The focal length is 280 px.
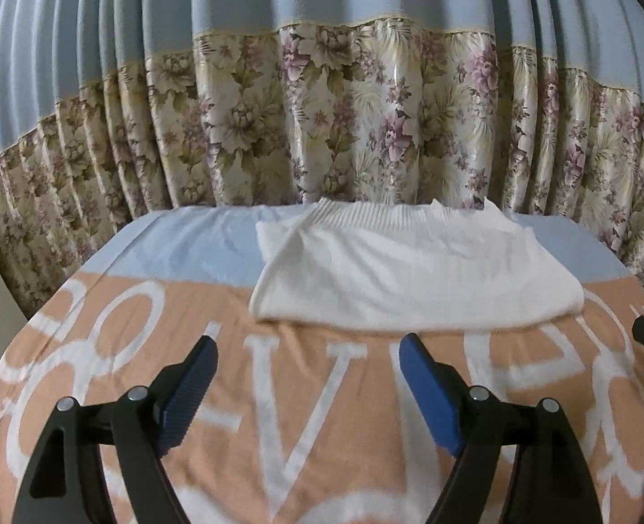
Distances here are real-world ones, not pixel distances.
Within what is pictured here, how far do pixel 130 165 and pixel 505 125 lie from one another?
1.025 metres

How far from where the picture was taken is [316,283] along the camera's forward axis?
299mm

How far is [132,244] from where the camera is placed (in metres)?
0.407

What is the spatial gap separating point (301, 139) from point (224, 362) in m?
0.541

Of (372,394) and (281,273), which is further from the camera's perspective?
(281,273)

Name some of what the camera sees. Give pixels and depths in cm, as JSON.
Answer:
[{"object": "folded white garment", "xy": [415, 276], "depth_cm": 30.9}, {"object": "blanket", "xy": [306, 416], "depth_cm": 18.5}]

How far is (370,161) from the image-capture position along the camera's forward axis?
0.670 meters

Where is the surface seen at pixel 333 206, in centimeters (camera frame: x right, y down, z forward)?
(1.9, -9.5, 47.3)

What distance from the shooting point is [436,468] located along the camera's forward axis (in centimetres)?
14.0

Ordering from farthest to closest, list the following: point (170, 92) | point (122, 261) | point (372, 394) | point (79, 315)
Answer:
point (170, 92) > point (122, 261) > point (79, 315) > point (372, 394)

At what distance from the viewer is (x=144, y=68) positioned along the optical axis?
498 millimetres

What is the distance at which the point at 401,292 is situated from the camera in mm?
291

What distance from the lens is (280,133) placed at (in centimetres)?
68.1

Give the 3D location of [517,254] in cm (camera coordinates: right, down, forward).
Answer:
(27.2, -0.9, 31.8)

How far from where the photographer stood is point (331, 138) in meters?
0.649

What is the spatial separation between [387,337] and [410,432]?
0.096 meters

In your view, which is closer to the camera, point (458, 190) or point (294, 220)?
point (294, 220)

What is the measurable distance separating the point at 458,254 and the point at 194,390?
335 mm
